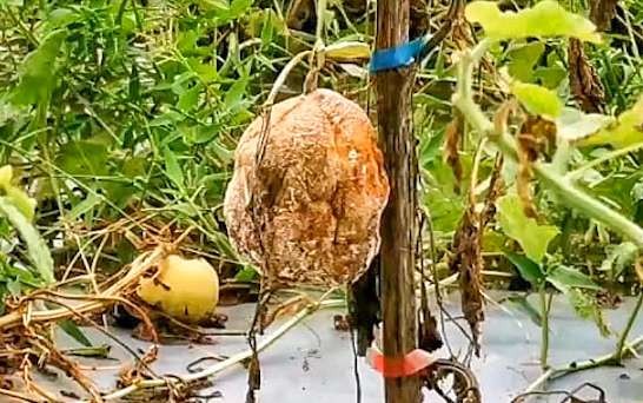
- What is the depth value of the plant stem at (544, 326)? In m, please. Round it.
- 1.8 metres
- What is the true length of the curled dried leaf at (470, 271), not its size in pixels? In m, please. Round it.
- 0.1 metres
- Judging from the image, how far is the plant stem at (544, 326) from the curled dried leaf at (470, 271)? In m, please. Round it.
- 0.5 metres
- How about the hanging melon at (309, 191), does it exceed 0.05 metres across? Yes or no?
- yes
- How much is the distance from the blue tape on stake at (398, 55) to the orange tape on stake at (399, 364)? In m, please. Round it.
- 0.2 metres
